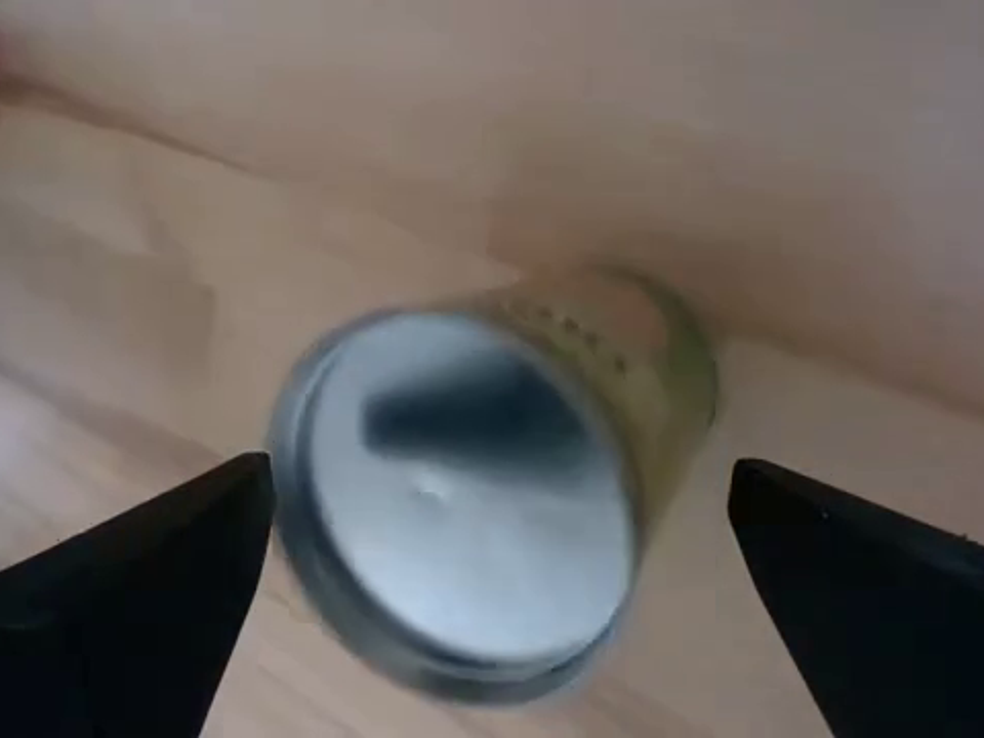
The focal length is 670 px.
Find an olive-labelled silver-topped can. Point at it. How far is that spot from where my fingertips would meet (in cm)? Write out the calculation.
Where the fingertips would meet: at (519, 491), depth ≈ 11.0 cm
Olive-labelled silver-topped can: at (490, 421), depth ≈ 10.7 cm
Forward = object depth - fingertip depth = 10.7 - 11.0 = -0.3 cm
Right of the fingertips ≈ -0.5 cm
Down from the fingertips ≈ -1.2 cm
Straight-line distance = sqrt(forward^2 + right^2 + down^2) = sqrt((-0.3)^2 + (-0.5)^2 + (-1.2)^2) = 1.3 cm
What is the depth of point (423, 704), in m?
0.249
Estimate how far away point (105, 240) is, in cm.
28.3
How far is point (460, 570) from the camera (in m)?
0.115
